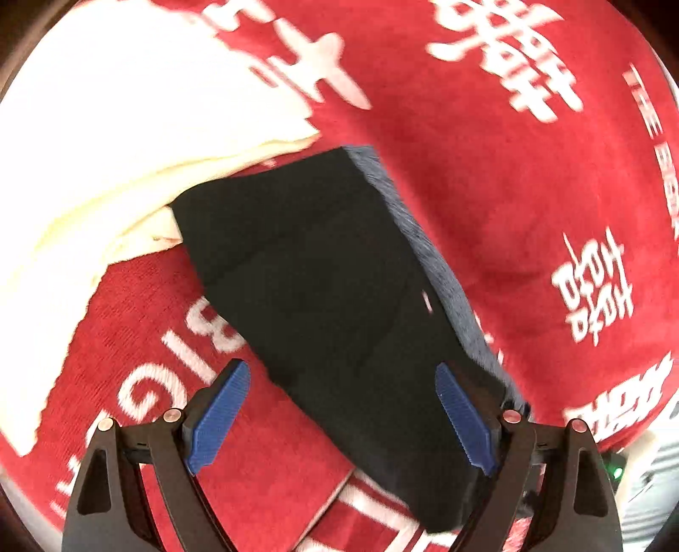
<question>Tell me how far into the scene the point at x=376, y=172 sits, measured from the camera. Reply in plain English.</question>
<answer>The point at x=376, y=172 appears at a camera distance of 19.5cm.</answer>
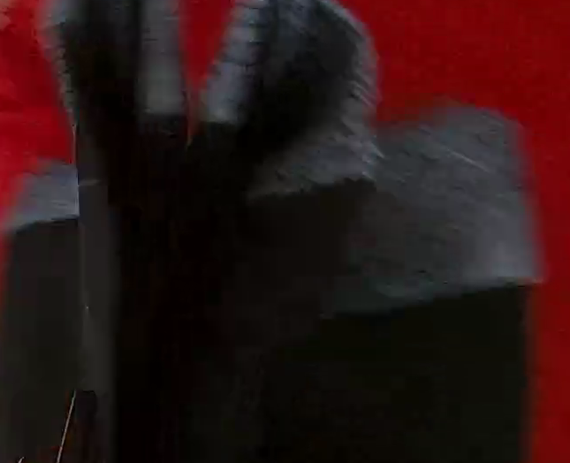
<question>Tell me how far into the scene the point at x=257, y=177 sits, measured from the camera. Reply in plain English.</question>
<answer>The point at x=257, y=177 appears at a camera distance of 10.4cm.</answer>
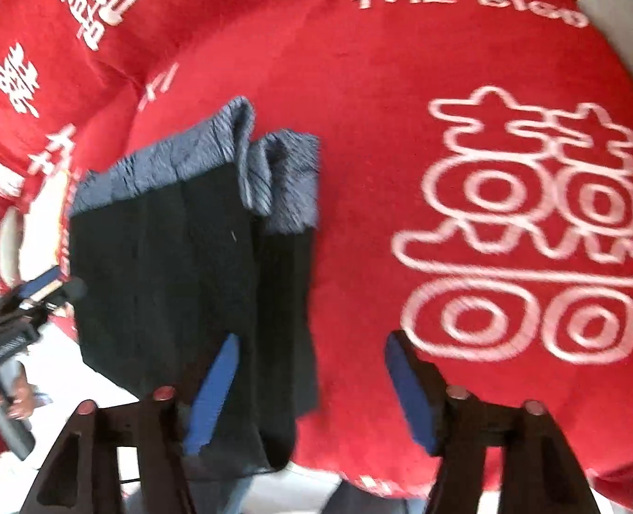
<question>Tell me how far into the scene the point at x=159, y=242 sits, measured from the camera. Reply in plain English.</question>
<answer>The point at x=159, y=242 appears at a camera distance of 14.0cm.</answer>
